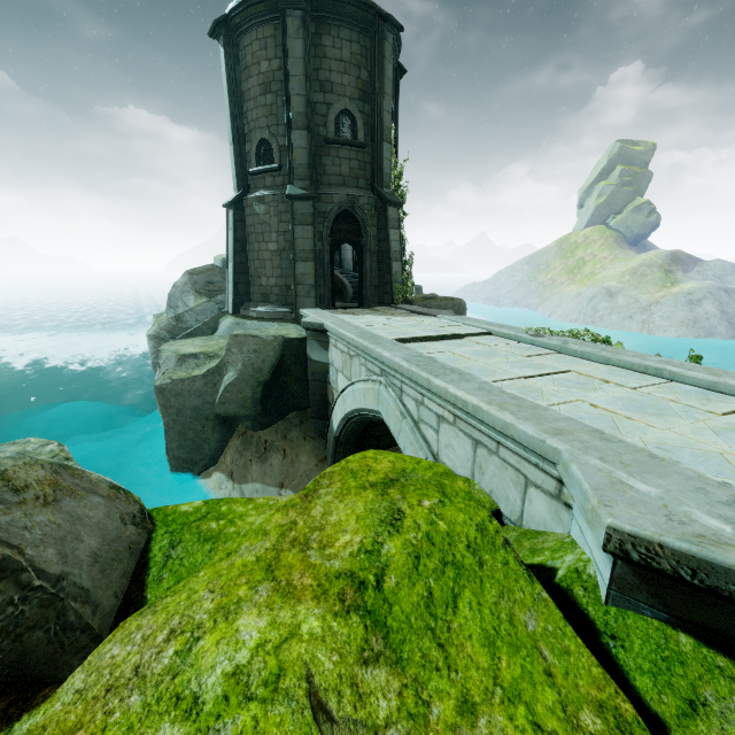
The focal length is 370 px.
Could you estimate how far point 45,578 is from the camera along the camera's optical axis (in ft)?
7.79

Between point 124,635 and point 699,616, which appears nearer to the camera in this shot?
point 124,635

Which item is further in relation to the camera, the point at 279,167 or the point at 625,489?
the point at 279,167

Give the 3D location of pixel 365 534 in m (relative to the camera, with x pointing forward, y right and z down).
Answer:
(2.41, -0.01, 1.10)

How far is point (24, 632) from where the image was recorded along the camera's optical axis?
7.34ft

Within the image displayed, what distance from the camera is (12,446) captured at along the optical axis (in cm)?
406

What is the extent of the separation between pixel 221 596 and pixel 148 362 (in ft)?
225

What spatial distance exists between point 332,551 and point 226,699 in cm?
88

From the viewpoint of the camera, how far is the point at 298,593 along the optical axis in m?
2.06

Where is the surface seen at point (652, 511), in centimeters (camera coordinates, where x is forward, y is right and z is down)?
(233, 181, 91)

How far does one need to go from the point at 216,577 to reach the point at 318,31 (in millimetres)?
15413

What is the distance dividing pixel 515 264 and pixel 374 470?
71395 millimetres

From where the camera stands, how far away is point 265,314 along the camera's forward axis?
13.8 m

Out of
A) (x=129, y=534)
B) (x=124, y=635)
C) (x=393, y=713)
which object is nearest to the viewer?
(x=393, y=713)

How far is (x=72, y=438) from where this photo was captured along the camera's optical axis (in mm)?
20391

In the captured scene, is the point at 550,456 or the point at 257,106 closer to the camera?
the point at 550,456

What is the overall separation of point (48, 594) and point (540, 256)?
71.6 metres

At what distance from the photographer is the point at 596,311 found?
134 ft

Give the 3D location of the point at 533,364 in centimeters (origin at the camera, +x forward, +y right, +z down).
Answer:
(636, 287, -5)

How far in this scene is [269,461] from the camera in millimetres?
11211

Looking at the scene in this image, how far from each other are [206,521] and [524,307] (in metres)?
60.0

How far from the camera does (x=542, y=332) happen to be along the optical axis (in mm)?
7891

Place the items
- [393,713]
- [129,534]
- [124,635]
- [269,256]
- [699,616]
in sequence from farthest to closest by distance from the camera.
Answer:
[269,256] > [129,534] > [699,616] > [124,635] > [393,713]
